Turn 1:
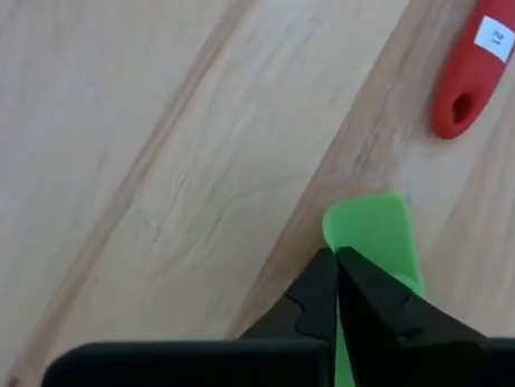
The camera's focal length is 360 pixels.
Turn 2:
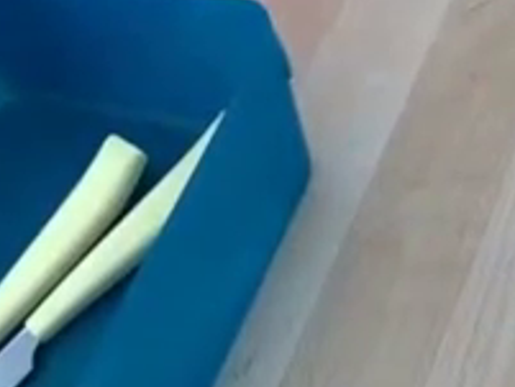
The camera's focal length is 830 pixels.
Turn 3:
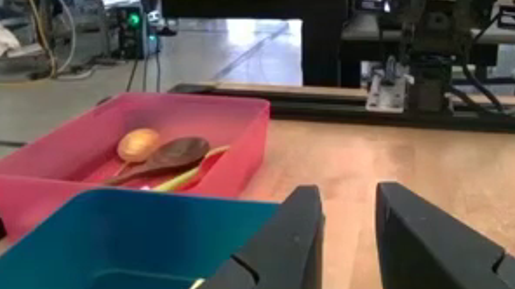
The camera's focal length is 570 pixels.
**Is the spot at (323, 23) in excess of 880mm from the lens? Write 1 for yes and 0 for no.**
1

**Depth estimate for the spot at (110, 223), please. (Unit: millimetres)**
435mm

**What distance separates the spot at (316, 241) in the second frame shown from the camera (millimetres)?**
296mm

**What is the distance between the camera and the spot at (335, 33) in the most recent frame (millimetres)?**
1115mm

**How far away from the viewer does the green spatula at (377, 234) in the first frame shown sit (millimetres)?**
105mm

